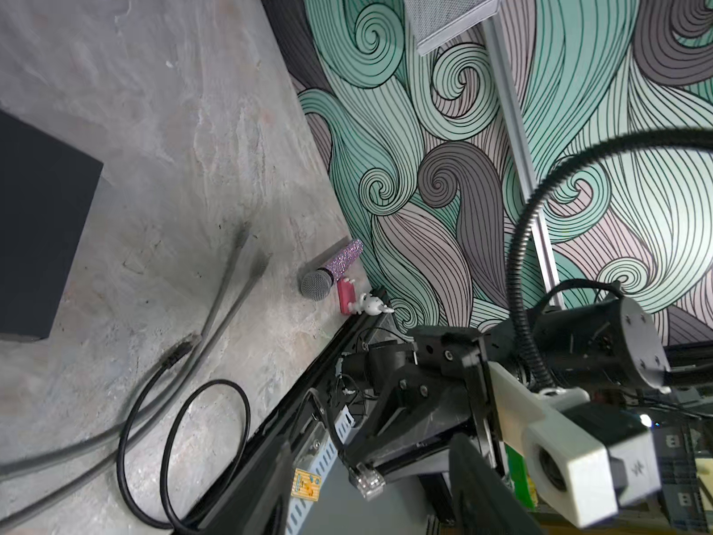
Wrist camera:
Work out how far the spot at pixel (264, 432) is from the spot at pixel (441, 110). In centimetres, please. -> I get 66.7 centimetres.
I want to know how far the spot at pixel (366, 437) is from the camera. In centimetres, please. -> Roughly 18.6 centimetres.
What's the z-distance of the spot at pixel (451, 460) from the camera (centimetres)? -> The camera is 8.9 centimetres from the spot at pixel (451, 460).
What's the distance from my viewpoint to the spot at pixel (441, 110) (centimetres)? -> It's about 66.1 centimetres away.
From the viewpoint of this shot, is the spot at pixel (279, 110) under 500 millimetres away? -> Nope.
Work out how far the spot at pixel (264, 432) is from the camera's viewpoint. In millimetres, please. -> The camera is 409 millimetres from the spot at pixel (264, 432).
